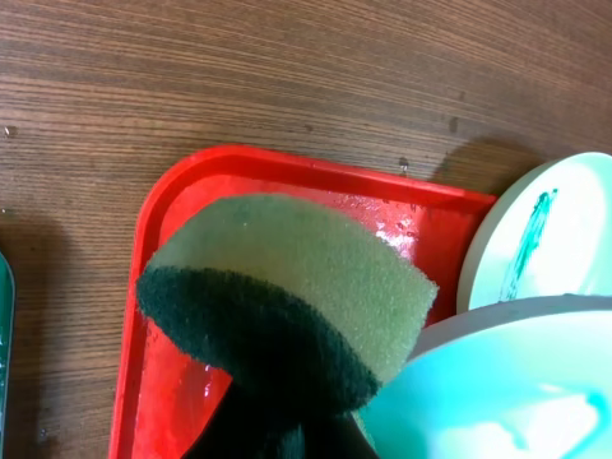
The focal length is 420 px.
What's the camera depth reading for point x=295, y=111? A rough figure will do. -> around 232 millimeters
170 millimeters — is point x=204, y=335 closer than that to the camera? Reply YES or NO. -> YES
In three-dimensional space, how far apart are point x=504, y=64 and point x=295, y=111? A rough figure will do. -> around 172 millimeters
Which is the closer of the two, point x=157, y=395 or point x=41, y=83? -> point x=41, y=83
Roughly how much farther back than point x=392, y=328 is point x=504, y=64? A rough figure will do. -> around 234 millimeters
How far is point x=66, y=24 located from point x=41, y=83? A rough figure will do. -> around 28 millimeters
